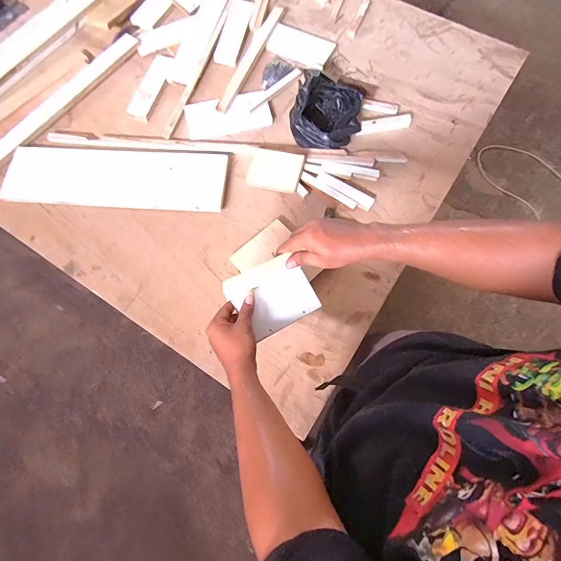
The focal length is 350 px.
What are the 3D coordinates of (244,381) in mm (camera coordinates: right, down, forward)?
(-50, 143, 493)

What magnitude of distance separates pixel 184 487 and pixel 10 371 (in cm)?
79.9

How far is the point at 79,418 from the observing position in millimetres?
1282

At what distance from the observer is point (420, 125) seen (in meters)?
0.88

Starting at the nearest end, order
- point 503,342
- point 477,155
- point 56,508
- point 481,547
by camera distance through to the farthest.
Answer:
point 481,547
point 56,508
point 503,342
point 477,155

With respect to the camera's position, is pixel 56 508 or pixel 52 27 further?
pixel 56 508

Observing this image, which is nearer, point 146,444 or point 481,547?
point 481,547

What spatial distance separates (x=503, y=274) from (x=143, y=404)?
1312 millimetres

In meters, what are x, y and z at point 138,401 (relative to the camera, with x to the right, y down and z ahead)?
(-0.548, 0.465, 1.338)

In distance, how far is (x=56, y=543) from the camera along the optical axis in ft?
3.76

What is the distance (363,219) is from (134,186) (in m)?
0.55

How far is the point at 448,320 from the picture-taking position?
4.653 ft

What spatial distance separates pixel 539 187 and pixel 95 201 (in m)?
1.80

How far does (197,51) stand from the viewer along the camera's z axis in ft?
3.12

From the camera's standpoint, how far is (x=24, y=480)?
3.887 ft

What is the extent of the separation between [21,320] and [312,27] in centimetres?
149.9

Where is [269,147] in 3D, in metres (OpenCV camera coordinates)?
(-0.029, -0.335, 0.874)

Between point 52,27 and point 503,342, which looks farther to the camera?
point 503,342

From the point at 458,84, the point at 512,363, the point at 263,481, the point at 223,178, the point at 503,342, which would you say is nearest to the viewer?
the point at 512,363

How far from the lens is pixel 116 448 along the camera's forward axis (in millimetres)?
1276

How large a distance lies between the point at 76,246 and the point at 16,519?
3.319ft

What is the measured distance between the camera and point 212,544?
1191 mm

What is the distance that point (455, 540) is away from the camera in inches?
9.22
